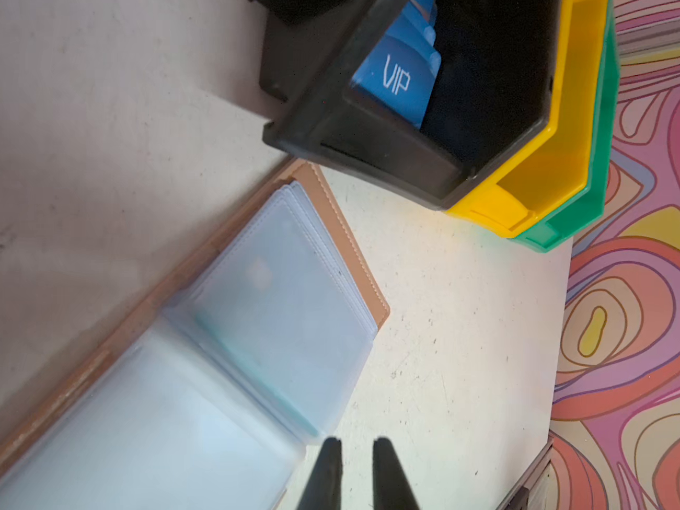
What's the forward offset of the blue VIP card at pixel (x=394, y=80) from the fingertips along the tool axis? Moving straight along its axis, the tool tip reaches the level of the blue VIP card at pixel (x=394, y=80) after 13.1 centimetres.
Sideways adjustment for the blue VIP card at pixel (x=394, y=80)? Measured left/right from the fingertips, the blue VIP card at pixel (x=394, y=80) sits 2.1 centimetres right.
